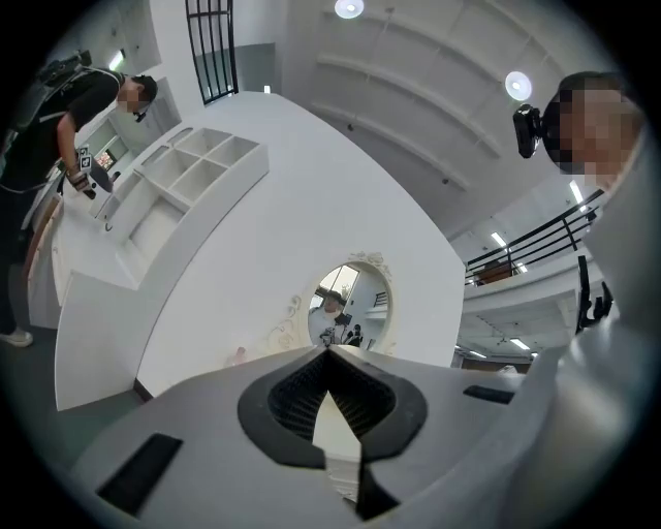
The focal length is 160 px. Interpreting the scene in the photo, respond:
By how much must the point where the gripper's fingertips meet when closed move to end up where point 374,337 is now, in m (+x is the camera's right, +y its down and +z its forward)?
(0.234, 0.346, 0.691)

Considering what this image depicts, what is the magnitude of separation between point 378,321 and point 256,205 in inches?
41.51

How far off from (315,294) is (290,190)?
74.7cm

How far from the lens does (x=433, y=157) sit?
3.331 meters

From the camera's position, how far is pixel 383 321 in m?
0.840

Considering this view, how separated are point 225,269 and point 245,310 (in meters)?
0.262

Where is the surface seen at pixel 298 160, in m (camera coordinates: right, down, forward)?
(-0.261, -0.868, 1.136)

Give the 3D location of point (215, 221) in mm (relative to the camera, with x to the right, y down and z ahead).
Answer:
(-706, -268, 811)

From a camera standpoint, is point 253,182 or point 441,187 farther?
point 441,187

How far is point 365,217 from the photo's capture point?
1058 millimetres

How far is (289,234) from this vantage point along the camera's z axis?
0.912 meters

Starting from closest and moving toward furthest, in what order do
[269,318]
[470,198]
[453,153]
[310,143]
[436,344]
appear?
[269,318] < [436,344] < [310,143] < [453,153] < [470,198]

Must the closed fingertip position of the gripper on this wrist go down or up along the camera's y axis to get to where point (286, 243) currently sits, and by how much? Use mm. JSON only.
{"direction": "up", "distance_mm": 183}

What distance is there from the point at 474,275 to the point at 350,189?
3692 millimetres

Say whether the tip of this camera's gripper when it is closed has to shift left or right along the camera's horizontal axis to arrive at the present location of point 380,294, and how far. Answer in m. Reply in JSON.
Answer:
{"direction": "right", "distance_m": 0.288}

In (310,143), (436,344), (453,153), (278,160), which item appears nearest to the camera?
(436,344)

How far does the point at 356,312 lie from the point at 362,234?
0.504 m

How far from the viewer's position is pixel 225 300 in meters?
0.728

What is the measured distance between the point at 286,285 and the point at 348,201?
726mm

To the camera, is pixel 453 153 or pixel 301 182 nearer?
pixel 301 182

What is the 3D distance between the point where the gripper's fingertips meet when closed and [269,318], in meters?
0.741

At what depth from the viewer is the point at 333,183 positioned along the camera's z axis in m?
1.112

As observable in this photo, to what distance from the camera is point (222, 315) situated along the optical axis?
700 mm

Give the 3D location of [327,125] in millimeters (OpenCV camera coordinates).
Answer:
(-30, -1596, 1425)

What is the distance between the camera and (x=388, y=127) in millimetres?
3269

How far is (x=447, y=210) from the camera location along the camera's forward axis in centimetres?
426.3

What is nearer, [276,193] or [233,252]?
[233,252]
